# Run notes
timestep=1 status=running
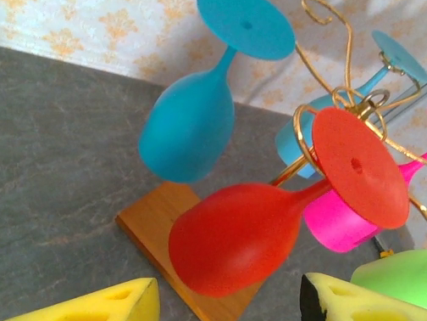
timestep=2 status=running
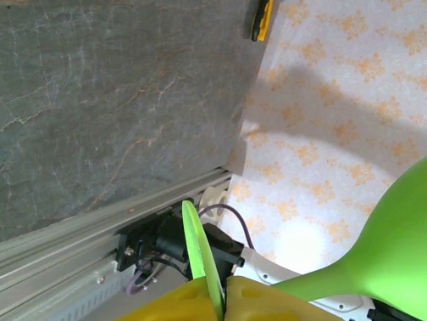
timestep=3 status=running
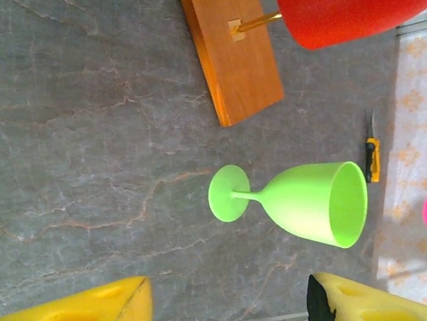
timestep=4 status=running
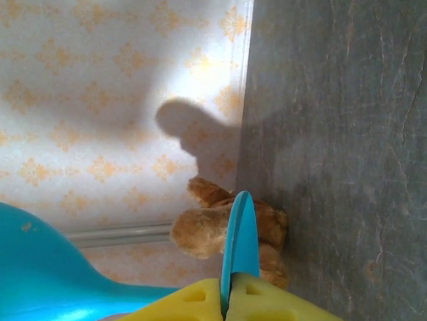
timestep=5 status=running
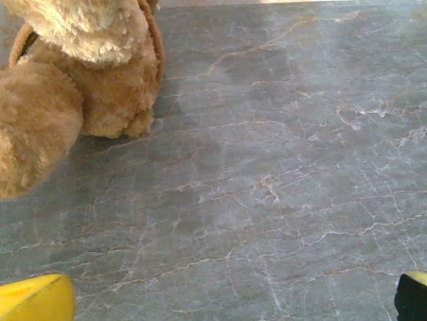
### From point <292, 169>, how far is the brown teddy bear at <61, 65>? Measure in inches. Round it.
7

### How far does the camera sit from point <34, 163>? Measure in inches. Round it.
7

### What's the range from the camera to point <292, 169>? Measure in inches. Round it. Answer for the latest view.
9

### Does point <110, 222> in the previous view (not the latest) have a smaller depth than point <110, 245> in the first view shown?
nope

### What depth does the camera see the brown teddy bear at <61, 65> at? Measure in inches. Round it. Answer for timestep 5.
9

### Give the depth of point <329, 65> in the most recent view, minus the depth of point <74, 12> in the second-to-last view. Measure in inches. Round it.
-10

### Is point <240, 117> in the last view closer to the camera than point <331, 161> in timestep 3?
yep

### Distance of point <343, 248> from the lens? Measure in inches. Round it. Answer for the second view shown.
30

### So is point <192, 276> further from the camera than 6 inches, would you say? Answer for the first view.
yep

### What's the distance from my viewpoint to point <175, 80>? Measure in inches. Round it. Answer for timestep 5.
13

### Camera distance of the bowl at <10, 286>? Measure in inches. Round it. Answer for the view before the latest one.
4

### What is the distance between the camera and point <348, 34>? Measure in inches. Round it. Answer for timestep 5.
13

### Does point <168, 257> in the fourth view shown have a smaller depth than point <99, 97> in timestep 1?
nope

